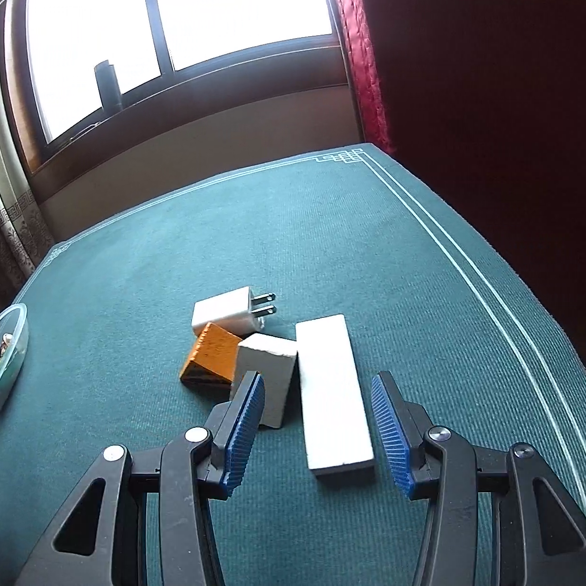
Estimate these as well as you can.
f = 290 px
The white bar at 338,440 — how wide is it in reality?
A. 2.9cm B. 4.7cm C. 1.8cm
A
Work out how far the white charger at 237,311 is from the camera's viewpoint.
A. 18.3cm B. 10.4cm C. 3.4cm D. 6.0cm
A
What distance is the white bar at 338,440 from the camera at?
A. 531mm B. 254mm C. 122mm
C
